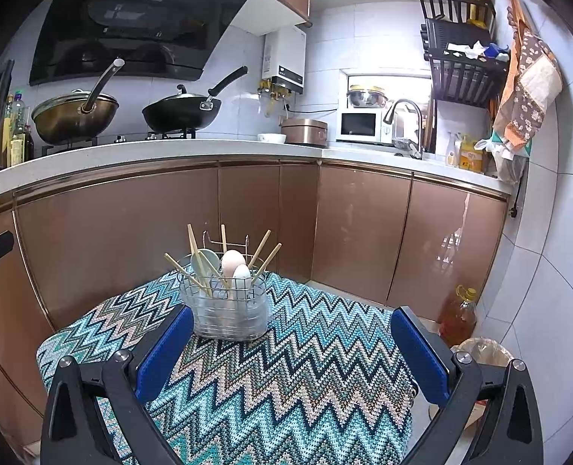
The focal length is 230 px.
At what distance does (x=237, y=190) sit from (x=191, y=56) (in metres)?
0.785

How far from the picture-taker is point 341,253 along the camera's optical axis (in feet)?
3.772

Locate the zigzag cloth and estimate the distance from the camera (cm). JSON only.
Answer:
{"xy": [287, 379], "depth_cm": 28.9}

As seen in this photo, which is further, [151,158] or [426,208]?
[426,208]

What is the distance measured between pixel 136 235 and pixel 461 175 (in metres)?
1.110

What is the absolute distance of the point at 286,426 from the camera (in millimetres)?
212

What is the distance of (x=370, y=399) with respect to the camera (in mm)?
244

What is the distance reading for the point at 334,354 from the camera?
33.7 cm

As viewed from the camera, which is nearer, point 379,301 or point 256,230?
point 256,230

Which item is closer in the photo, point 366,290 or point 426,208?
point 426,208

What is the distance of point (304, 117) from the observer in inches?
63.98

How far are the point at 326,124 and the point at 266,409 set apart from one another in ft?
5.107

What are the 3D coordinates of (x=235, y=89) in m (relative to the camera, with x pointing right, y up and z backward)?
(-0.314, 0.877, -1.202)

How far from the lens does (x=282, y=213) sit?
93.9 cm

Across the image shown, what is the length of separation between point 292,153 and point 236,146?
0.947 feet

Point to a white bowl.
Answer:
[272, 137]

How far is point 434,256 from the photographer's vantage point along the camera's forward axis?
869mm

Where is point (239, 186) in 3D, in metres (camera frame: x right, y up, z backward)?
(-0.147, 0.146, -0.716)

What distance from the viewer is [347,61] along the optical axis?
136.0 centimetres

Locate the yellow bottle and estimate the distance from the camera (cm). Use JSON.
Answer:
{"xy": [470, 157], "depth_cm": 98.6}
